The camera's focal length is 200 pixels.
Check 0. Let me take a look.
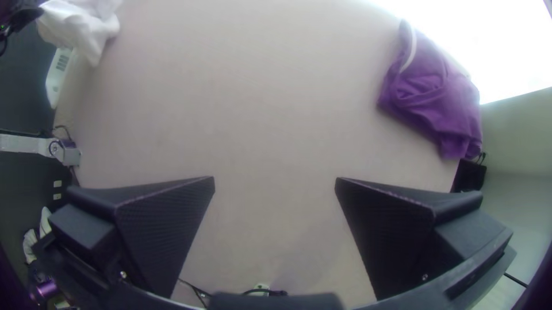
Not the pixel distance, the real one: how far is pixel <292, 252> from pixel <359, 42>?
416 millimeters
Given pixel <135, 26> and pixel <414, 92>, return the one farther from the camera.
pixel <135, 26>
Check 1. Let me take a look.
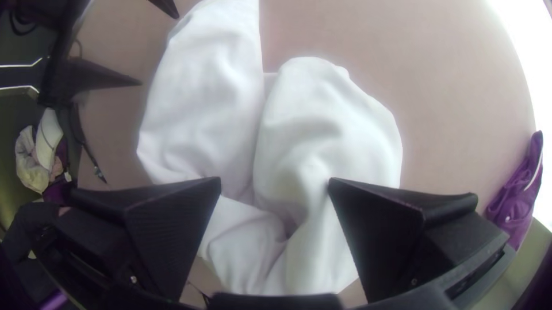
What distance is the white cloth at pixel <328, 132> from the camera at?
126 millimeters
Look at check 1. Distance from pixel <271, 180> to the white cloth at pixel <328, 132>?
51 millimeters
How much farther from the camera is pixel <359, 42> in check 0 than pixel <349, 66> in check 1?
150 millimeters
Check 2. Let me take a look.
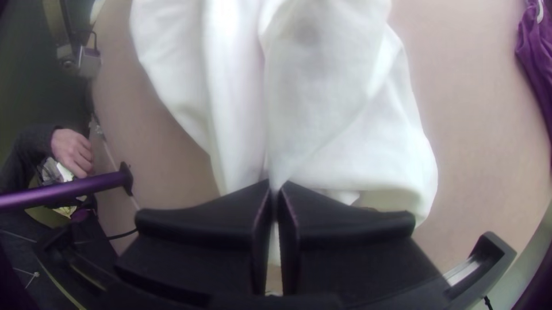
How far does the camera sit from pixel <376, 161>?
135 millimeters
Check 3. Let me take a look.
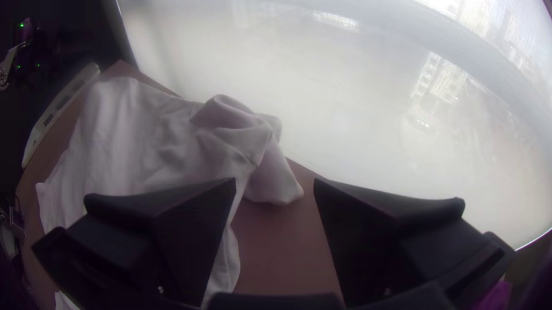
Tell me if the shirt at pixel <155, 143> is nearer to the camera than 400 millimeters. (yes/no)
yes
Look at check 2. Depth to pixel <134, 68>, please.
257 millimeters
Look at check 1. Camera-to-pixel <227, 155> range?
150 millimeters
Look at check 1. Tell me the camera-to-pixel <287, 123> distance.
131 millimeters
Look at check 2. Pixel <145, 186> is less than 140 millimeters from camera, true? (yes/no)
no
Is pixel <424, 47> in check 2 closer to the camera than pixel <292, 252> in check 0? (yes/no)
yes
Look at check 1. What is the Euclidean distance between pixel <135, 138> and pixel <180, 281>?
253 millimeters
